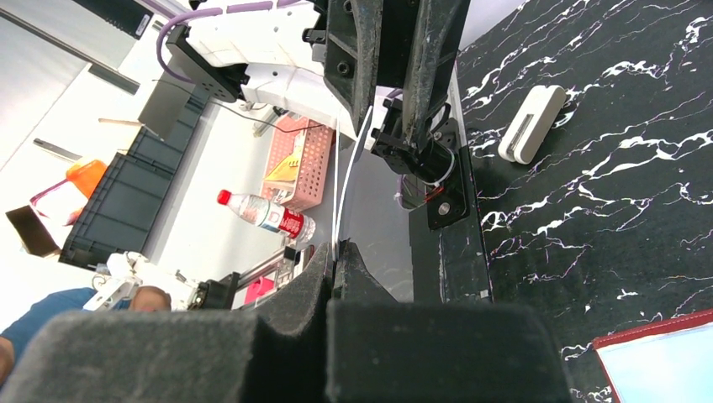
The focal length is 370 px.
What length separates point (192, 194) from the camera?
2348 millimetres

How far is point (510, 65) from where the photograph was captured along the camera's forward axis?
0.56 metres

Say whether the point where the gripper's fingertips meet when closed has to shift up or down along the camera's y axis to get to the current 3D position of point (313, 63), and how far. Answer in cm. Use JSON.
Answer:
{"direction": "up", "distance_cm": 15.5}

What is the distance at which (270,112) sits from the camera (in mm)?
1332

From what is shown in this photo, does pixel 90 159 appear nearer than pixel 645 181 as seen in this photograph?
No

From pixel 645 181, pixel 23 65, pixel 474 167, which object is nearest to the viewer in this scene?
pixel 645 181

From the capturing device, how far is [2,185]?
2.04m

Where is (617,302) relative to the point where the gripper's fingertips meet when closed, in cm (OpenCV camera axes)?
(24.4, 7.1, 17.7)

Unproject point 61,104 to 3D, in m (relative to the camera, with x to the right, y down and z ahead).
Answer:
(-1.973, -0.674, 2.407)

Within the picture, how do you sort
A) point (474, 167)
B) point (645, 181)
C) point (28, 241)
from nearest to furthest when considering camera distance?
point (645, 181), point (474, 167), point (28, 241)

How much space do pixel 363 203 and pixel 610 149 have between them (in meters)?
0.43

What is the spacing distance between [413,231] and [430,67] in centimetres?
45.4

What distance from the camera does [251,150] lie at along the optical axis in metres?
2.71

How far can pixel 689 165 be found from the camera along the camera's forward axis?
328 millimetres

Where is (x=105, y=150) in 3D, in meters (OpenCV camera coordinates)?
(-1.622, -0.352, 2.326)

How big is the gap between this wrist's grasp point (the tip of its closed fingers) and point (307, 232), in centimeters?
71.0

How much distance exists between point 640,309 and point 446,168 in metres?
0.30

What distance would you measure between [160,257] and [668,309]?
2290mm

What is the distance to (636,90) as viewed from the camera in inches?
15.48

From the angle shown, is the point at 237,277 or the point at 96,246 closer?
the point at 237,277

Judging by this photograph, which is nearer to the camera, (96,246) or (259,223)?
(259,223)

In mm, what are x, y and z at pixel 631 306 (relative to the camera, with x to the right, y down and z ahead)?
(241, 90, 317)

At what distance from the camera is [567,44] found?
495 millimetres

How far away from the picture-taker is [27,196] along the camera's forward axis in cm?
207.2

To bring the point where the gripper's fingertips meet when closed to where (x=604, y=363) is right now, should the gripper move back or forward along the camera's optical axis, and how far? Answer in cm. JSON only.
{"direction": "forward", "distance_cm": 15.8}

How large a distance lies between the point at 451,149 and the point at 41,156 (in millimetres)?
2652

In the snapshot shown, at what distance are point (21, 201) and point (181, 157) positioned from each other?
874 millimetres
